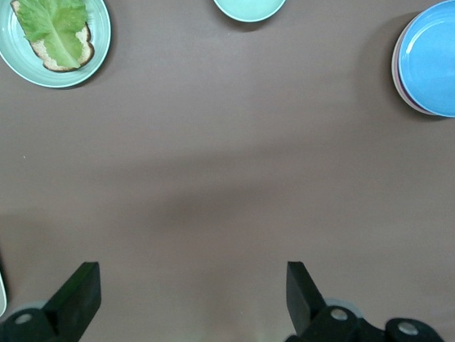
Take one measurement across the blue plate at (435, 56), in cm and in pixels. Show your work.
Physical size ≈ 19.1 cm
Edges: (435, 5), (435, 114)
Apparent size = 114 − 5 = 109 px
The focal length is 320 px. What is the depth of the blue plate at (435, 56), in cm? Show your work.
Distance from the camera = focal length × physical size / apparent size = 320 × 19.1 / 109 = 56.1 cm
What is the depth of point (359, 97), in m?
0.597
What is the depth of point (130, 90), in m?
0.579
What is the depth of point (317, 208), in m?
0.633
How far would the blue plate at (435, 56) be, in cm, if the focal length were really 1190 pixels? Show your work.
Distance from the camera = focal length × physical size / apparent size = 1190 × 19.1 / 109 = 208.5 cm
